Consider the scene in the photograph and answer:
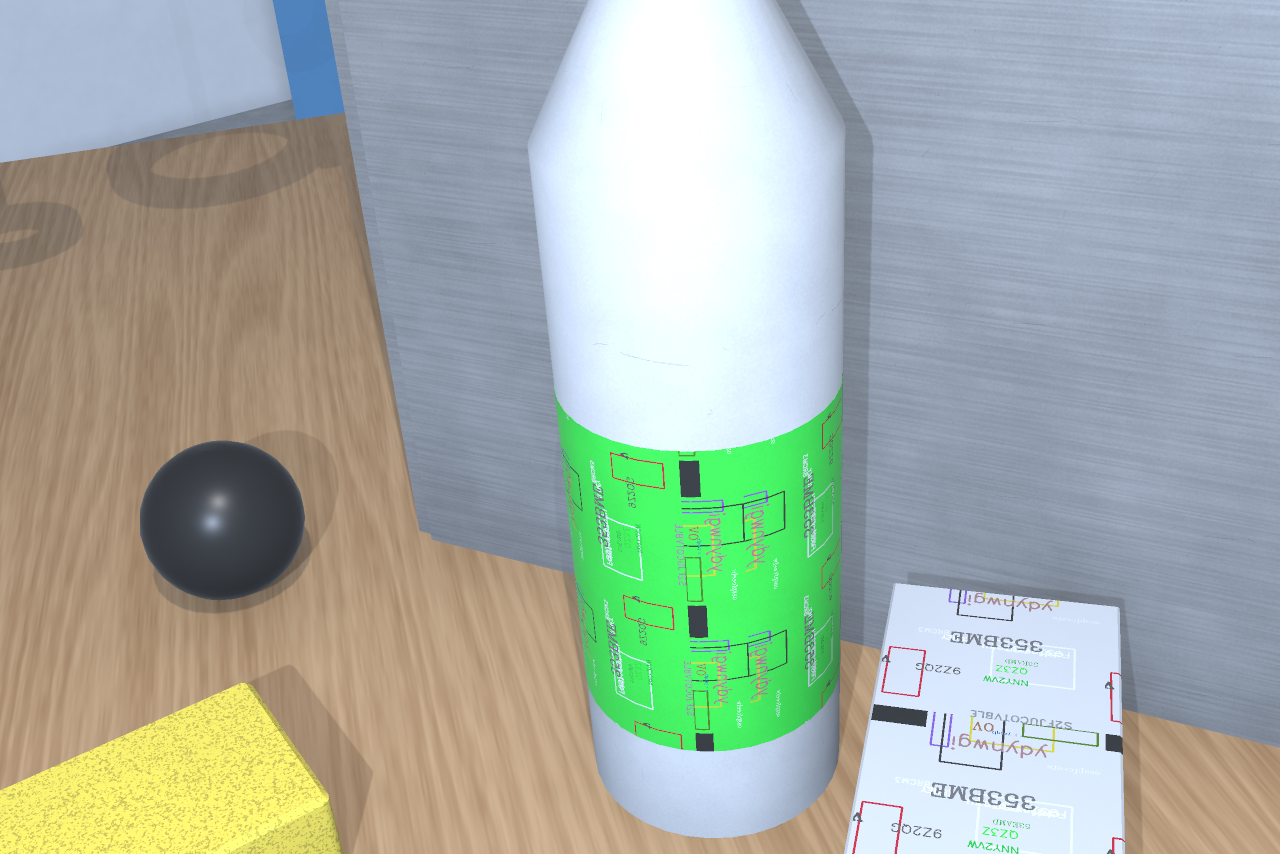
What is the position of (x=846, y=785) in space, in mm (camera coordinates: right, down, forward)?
(72, 125, 505)

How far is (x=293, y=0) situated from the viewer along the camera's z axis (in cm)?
330.2

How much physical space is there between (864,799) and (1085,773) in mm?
64

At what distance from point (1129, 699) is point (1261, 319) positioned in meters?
0.16

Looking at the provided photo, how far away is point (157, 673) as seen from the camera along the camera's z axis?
580mm

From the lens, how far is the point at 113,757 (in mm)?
486

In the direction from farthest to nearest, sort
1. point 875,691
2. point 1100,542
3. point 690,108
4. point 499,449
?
1. point 499,449
2. point 1100,542
3. point 875,691
4. point 690,108

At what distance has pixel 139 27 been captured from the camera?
3.56 meters

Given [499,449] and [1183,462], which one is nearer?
[1183,462]

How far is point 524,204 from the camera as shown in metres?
0.53

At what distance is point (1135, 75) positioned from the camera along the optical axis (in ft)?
1.35

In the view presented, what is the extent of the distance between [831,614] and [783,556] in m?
0.04

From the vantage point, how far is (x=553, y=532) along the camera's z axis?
1.999 feet

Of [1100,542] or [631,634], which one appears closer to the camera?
[631,634]

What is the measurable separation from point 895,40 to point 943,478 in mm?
156

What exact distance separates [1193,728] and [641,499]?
23.6 cm

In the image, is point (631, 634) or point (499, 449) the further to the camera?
point (499, 449)

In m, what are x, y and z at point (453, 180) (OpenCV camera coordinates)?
(-0.069, -0.091, 0.538)

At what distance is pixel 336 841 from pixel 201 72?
353.0 cm

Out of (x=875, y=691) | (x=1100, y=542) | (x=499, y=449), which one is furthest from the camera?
(x=499, y=449)

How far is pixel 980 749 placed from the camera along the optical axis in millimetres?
422

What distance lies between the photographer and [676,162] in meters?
0.37

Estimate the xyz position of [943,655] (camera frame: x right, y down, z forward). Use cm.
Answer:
(9.6, 7.2, 45.8)
